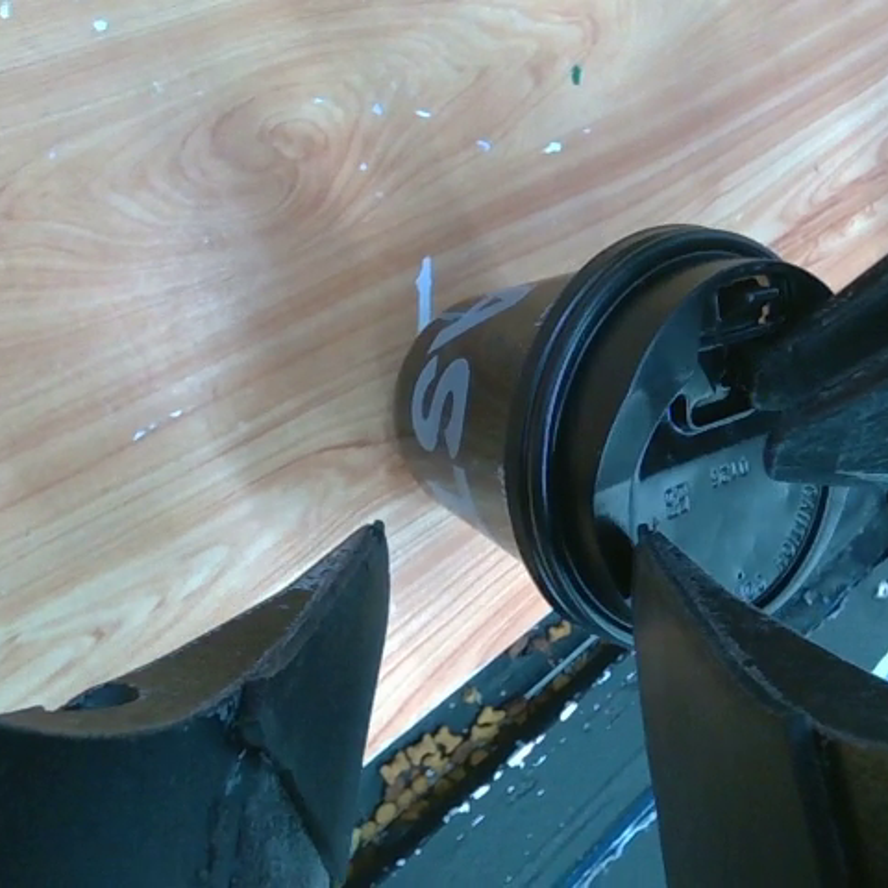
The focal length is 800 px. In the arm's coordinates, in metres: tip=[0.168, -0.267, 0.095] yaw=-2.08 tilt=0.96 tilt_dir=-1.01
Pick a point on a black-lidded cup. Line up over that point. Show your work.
Black-lidded cup: pixel (579, 420)
Spot straight below the gripper: (329, 491)
Gap right in the picture ≈ 0.011 m
Gap up in the picture ≈ 0.023 m
Picture right, in the arm's axes = (cos(yaw), sin(yaw)) = (cos(-2.08), sin(-2.08)) = (-0.487, -0.873)
Picture up, in the arm's axes = (-sin(yaw), cos(yaw)) = (0.873, -0.487)
Move = gap right × picture right + gap up × picture up = 0.011 × (-0.487, -0.873) + 0.023 × (0.873, -0.487) = (0.015, -0.021) m
New position = tip + move = (0.168, -0.267) + (0.015, -0.021) = (0.183, -0.288) m
Distance to move = √(0.015² + (-0.021)²) = 0.026 m
Lined up already (within 0.02 m)? 0.026 ≥ 0.02, so no
